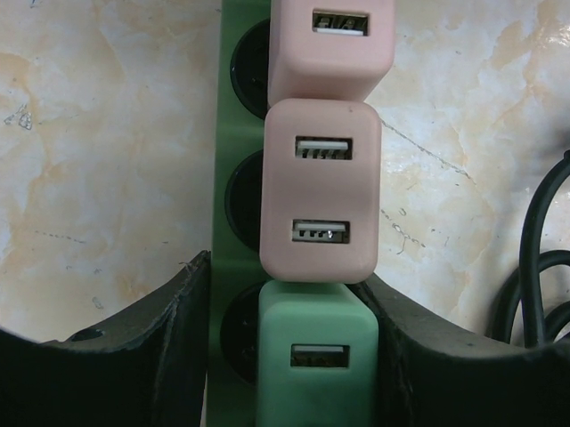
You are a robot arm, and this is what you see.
Operator: How far back from the lens is the point at x=300, y=242 in centimeters?
Robot: 8.2 centimetres.
Operator: Give the depth of the point at x=5, y=157 relative to the camera. Measure in centimeters.
Robot: 16.2 centimetres.
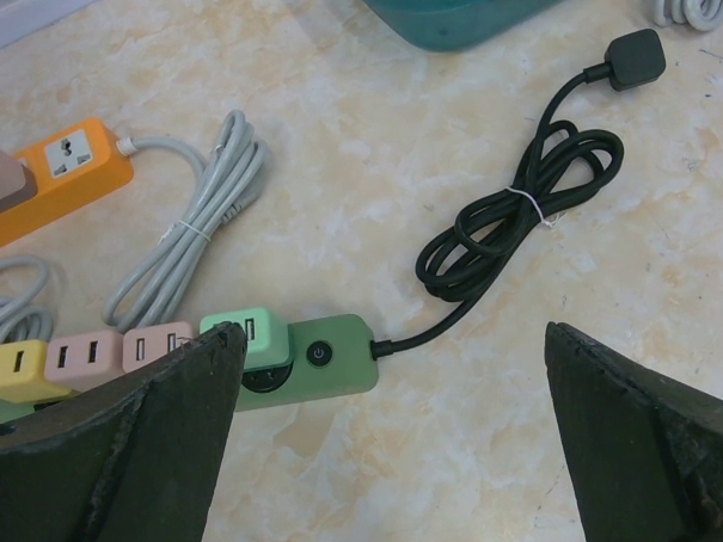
Operator: How far back from the lens is the point at x=116, y=242 in centimeters?
Robot: 40.8 centimetres.
Operator: Give the depth of the point at x=313, y=72 relative to the camera. Measure in centimeters.
Robot: 43.4 centimetres.
